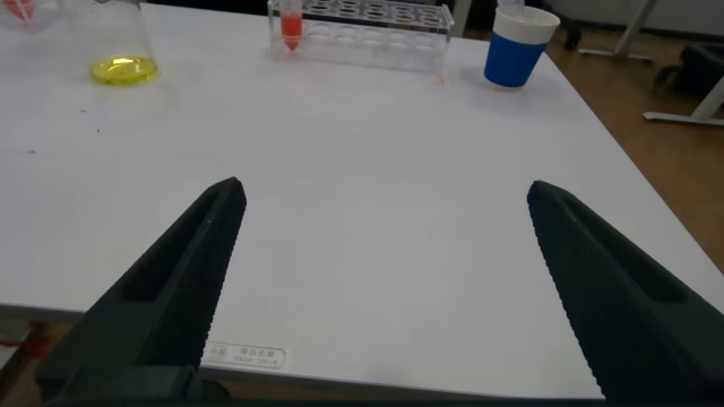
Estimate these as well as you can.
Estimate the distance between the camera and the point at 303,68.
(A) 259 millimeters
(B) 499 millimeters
B
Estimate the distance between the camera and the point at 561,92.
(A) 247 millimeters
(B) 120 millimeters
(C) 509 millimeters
C
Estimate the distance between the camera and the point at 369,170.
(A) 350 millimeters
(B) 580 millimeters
A
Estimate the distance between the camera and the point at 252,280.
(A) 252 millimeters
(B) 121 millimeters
A
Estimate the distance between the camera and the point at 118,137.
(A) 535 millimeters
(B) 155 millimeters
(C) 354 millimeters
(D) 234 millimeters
C
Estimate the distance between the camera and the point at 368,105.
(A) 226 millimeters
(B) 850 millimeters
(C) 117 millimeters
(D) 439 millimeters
D
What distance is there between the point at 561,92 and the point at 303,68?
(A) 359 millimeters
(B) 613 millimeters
A
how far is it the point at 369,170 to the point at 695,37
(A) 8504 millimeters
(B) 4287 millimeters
B
